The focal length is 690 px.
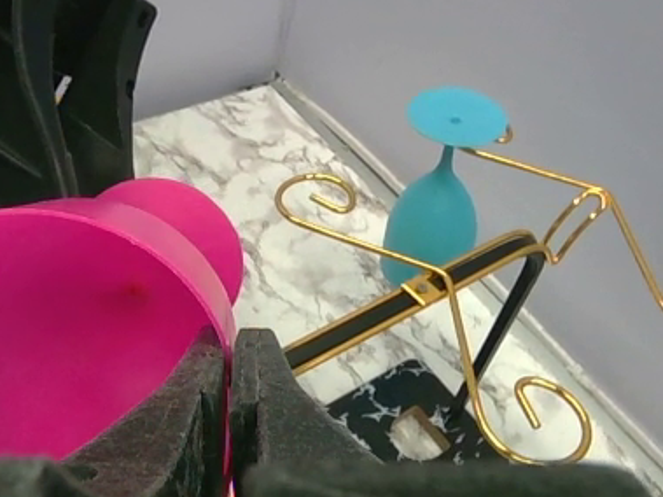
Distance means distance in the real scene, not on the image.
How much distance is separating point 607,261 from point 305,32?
530mm

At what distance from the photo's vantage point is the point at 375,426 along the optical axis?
645mm

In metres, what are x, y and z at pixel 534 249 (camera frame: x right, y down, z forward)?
(0.130, 0.001, 0.457)

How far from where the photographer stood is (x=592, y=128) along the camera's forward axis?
2.151 feet

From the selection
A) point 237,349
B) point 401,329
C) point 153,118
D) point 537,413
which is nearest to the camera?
point 237,349

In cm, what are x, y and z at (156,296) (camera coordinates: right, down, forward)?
(-4.2, 1.2, 16.2)

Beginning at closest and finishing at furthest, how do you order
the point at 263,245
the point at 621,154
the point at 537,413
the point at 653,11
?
the point at 653,11 < the point at 621,154 < the point at 537,413 < the point at 263,245

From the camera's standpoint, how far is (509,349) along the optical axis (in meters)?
0.76

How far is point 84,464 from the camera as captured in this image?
2.89 inches

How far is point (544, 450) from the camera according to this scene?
2.220 feet

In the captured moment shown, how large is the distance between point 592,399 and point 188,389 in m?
0.71

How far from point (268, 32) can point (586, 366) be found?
25.04 inches

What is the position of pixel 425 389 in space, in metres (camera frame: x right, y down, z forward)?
(0.091, 0.137, 0.681)

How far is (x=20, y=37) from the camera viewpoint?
246 millimetres

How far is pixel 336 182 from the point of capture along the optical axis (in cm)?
87.7

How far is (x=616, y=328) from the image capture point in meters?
0.71

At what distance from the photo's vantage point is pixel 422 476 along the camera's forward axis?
0.04 meters

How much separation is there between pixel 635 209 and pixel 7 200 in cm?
55.5

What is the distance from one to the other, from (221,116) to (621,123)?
0.53 meters

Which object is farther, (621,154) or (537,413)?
(537,413)

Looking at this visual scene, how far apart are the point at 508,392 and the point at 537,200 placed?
201 mm

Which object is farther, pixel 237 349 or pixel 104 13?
pixel 104 13

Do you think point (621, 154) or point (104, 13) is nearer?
point (104, 13)
